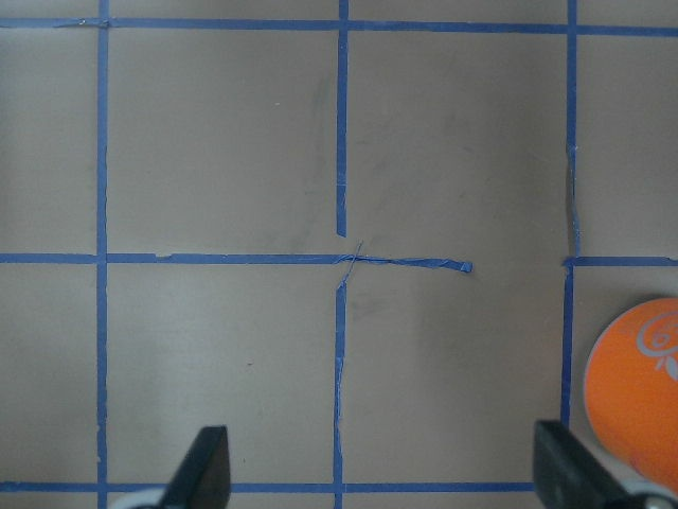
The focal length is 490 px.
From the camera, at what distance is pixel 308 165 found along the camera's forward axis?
50.2 centimetres

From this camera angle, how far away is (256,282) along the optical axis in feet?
1.66

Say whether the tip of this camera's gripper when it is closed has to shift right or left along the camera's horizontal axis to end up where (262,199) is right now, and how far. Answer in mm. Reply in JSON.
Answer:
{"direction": "left", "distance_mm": 92}

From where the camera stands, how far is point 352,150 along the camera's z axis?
0.50m

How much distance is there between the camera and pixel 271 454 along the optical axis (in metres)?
0.51

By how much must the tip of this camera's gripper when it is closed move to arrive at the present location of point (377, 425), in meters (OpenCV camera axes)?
(0.027, 0.118, 0.352)

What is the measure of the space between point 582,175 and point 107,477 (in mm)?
583

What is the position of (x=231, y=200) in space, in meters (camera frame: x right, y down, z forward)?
(-0.111, -0.057, 0.502)

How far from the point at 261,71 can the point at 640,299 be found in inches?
18.03

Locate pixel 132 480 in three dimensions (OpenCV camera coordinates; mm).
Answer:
(-215, 233, 509)

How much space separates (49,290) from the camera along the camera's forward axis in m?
0.50

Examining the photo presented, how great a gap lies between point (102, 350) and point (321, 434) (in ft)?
0.79

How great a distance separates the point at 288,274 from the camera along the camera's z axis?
0.51 m

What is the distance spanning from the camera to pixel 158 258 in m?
0.50

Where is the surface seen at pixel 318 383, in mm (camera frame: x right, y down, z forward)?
(-23, 131, 510)

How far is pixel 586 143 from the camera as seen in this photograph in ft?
1.66

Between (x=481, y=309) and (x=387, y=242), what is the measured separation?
120mm

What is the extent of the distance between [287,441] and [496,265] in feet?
0.93

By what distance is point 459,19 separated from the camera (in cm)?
50.0

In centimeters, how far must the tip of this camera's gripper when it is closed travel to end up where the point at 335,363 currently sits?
35.3

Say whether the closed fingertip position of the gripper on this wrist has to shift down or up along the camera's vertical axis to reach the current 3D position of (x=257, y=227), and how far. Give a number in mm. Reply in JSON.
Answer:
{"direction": "up", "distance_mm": 87}

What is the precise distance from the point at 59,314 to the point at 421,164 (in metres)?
0.40
